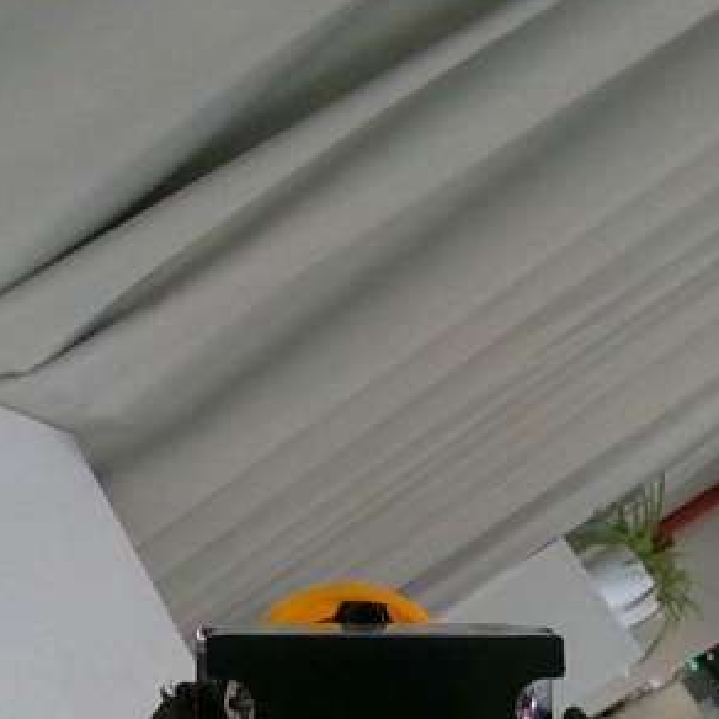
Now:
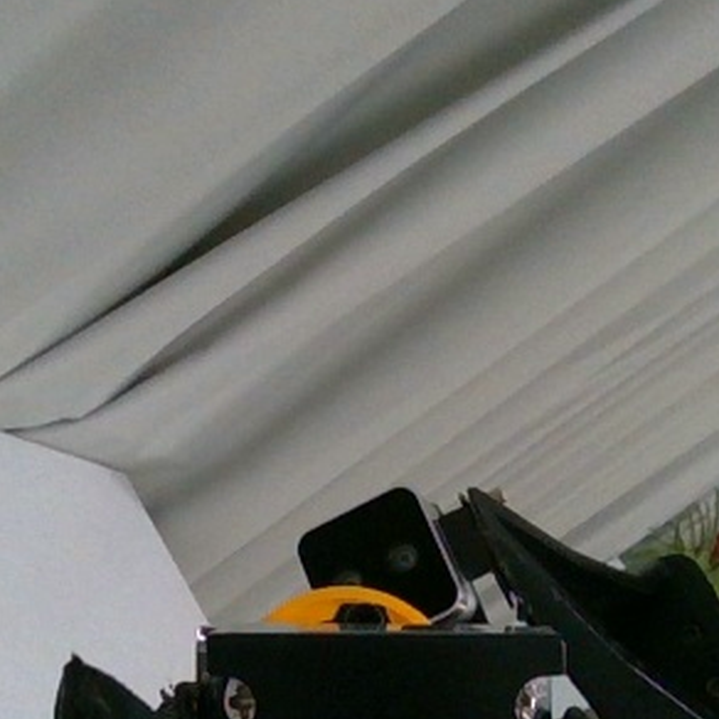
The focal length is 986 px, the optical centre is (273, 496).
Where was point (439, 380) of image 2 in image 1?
[391, 347]
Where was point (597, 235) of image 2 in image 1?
[552, 204]
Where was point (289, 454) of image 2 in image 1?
[239, 418]
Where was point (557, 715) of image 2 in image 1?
on the gripper
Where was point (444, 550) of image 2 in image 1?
moved
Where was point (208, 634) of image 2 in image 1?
moved
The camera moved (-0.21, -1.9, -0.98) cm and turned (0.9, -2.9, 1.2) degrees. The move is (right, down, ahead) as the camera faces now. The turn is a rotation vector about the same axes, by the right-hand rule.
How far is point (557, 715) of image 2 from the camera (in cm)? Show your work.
Match in image 1: it moves with the camera, so can't triangulate
Estimated depth ≈ 9.6 cm
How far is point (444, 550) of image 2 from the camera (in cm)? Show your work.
Match in image 1: it moved, so can't triangulate
Estimated depth ≈ 22.1 cm
